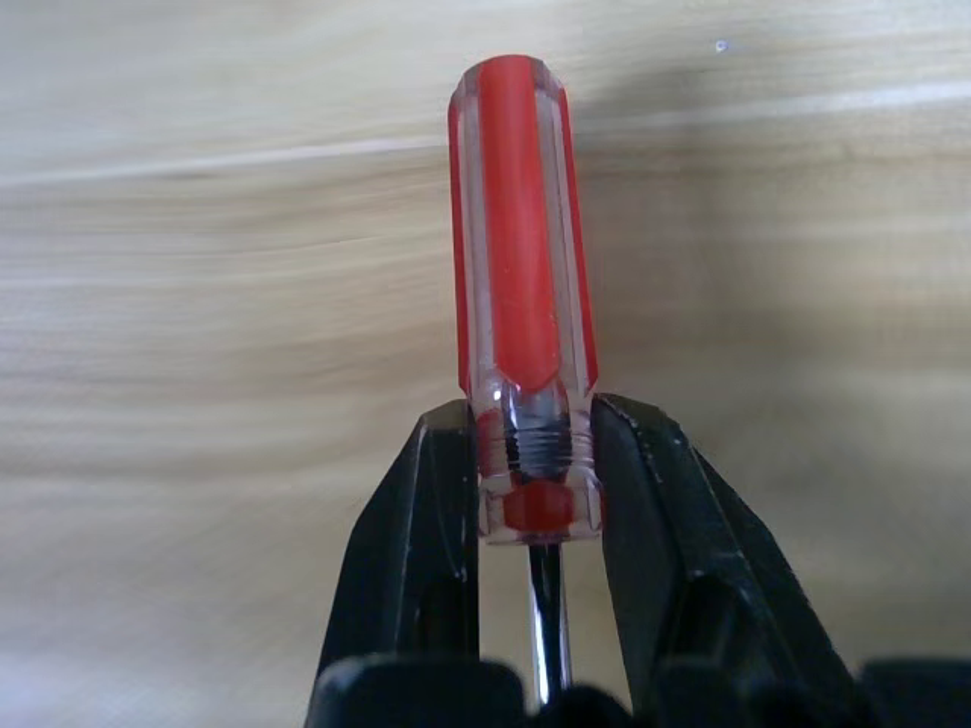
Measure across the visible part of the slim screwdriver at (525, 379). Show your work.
Physical size ≈ 2.3 cm
Edges: (460, 382), (597, 376)
Size in the image = √((597 - 460)² + (382 - 376)²) = 137 px
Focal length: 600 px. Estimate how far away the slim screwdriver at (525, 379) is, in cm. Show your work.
Distance = focal length · physical size / size in the image = 600 · 2.3 / 137 = 10.1 cm
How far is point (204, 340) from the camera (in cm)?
15.1
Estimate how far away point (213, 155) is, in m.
0.166
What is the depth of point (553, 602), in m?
0.095
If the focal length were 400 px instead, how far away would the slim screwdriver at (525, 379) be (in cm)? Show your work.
Distance = focal length · physical size / size in the image = 400 · 2.3 / 137 = 6.7 cm
